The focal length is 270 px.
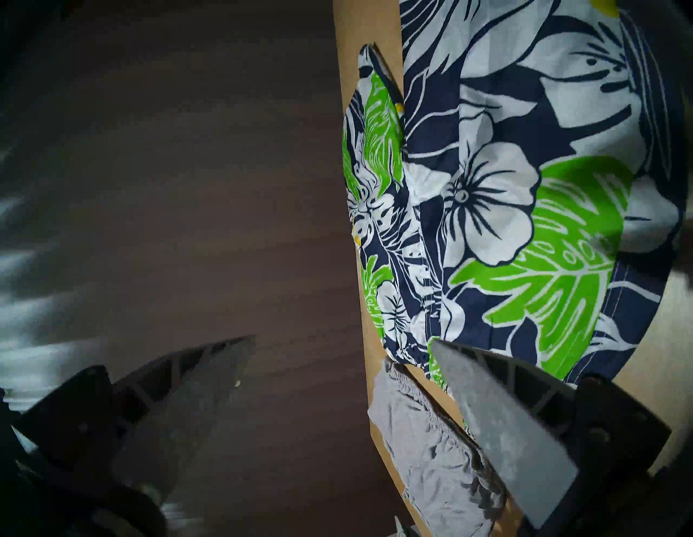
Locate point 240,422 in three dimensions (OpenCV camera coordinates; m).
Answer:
(-0.551, 0.841, 1.329)

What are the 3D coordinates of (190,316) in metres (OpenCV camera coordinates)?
(-0.642, 0.207, 1.065)

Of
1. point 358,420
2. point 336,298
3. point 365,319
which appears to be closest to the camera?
point 365,319

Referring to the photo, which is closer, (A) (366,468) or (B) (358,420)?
(B) (358,420)

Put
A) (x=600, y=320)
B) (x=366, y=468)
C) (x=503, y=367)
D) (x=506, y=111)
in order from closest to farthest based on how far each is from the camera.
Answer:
(x=503, y=367), (x=600, y=320), (x=506, y=111), (x=366, y=468)

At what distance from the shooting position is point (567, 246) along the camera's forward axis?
0.156m

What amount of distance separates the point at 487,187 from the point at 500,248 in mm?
51

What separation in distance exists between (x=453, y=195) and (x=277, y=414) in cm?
152.4

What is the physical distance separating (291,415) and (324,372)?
32.6 centimetres

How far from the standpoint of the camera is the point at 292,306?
1.198m

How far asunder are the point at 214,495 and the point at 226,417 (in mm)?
813

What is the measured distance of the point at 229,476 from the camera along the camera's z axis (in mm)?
1449

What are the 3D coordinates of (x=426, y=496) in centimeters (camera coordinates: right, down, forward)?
(17.5, 47.9, 47.5)

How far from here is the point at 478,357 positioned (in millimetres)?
85

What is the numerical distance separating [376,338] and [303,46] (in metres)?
0.997

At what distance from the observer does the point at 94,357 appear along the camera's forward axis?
989mm

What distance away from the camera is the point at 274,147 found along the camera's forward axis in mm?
935

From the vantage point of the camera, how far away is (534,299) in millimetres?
190

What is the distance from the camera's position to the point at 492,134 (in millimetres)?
185

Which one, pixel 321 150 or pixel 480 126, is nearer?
pixel 480 126

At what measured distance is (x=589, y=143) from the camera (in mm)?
129

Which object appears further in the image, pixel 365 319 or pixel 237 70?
pixel 237 70

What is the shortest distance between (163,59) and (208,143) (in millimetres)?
333
